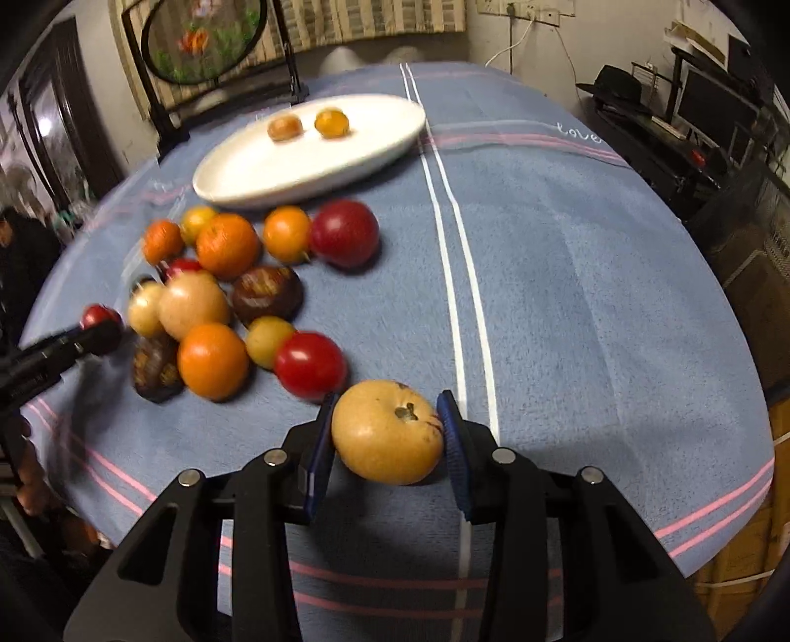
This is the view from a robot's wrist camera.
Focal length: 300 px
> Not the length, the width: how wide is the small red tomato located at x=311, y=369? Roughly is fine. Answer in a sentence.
To fit around the small red tomato located at x=311, y=369, the fingers should spread 3 centimetres.
